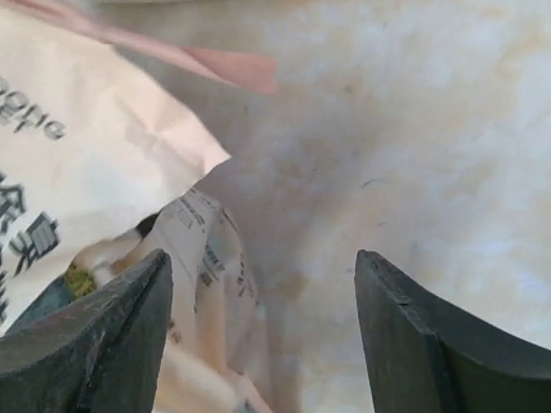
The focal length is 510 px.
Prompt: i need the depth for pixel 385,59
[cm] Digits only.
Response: 33.3

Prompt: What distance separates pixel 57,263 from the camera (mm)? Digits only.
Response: 191

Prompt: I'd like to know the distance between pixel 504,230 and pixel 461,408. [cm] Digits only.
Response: 25.5

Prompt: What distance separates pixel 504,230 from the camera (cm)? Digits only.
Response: 29.9

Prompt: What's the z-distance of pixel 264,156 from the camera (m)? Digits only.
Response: 0.346

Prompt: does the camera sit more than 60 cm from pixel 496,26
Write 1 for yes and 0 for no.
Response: 0

